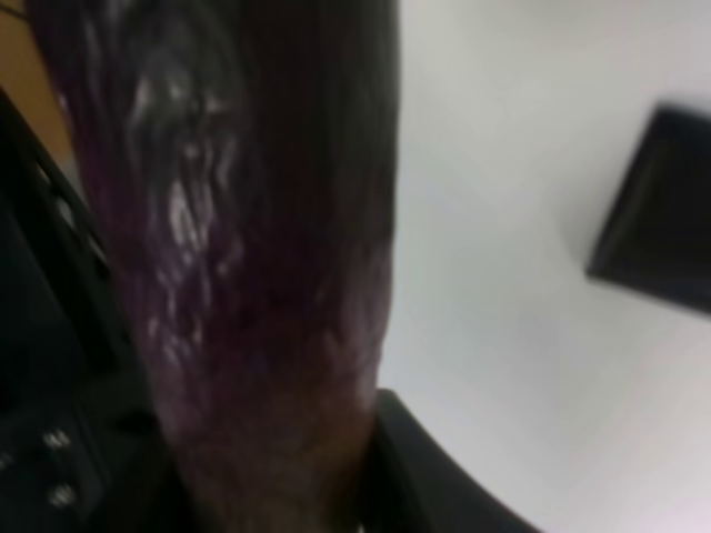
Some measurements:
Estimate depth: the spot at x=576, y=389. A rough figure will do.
0.30 m
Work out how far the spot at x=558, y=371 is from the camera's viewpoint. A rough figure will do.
0.30 m
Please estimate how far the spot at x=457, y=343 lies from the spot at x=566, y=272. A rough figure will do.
0.06 m
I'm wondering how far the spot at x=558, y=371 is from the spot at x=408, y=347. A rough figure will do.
0.07 m
